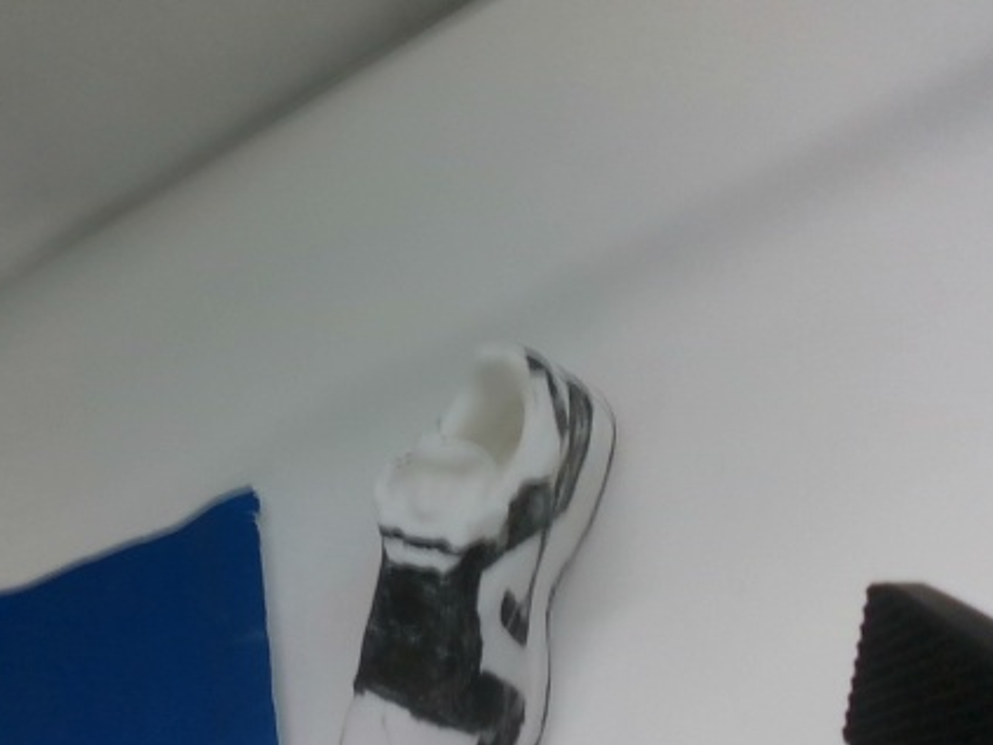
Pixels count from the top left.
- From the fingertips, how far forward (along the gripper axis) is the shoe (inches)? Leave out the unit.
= 6.5
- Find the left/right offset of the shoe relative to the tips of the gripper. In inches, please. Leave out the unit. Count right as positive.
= +0.8
